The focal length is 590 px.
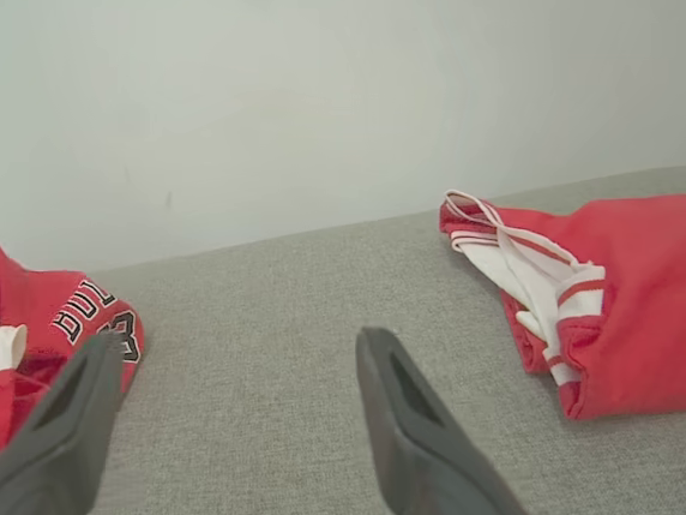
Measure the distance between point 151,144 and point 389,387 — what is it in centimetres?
52.5

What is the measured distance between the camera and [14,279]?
0.876ft

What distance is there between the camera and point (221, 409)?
0.257m

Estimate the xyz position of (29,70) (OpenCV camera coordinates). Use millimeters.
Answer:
(-288, -174, 527)

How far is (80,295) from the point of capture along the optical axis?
0.922ft

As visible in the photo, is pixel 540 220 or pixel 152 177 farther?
pixel 152 177

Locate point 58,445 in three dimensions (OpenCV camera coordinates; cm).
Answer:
(-3.9, 2.6, 7.4)

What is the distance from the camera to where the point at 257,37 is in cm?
54.1

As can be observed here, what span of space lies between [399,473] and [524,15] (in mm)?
549

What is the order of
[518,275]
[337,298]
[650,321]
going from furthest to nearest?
1. [337,298]
2. [518,275]
3. [650,321]

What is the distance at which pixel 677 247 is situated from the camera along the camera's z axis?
266mm

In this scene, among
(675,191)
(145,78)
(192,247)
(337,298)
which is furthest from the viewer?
(192,247)

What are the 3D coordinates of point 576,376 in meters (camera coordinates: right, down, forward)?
(0.088, 0.045, 0.231)

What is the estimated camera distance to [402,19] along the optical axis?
0.549 metres

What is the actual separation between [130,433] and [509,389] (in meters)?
0.166

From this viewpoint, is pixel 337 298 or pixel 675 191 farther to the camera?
pixel 675 191

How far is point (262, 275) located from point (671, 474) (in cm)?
25.0

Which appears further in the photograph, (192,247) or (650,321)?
(192,247)

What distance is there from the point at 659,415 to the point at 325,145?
0.412m

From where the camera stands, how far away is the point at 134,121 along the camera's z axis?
1.819 feet

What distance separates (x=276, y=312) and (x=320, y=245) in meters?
0.103

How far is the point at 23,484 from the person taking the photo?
67 mm

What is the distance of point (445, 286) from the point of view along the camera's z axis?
13.10 inches
